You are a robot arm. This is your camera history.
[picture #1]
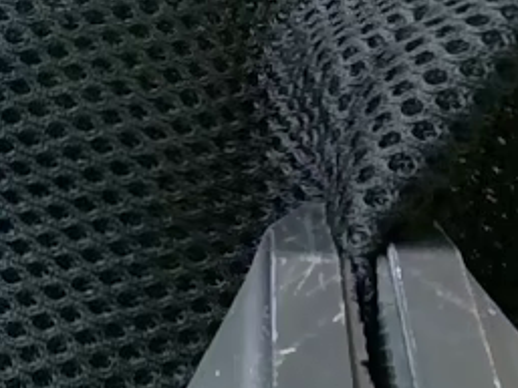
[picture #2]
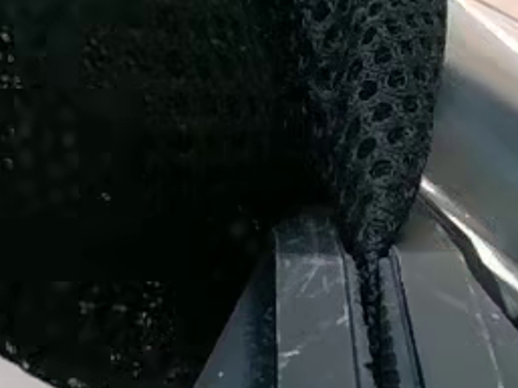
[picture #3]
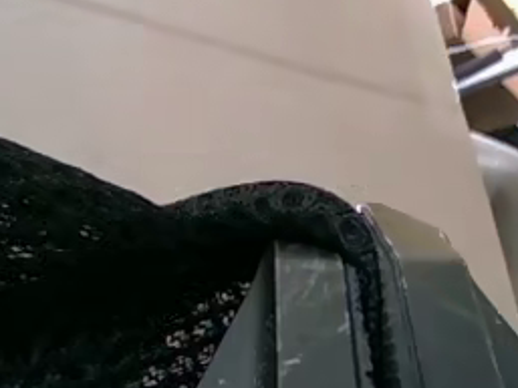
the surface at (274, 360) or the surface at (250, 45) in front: The surface at (274, 360)
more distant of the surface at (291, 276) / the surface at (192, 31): The surface at (192, 31)
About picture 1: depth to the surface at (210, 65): 10.7 centimetres
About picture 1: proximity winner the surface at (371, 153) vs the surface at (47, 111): The surface at (371, 153)
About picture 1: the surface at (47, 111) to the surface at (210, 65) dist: 2.2 centimetres
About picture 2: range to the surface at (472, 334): 6.9 centimetres
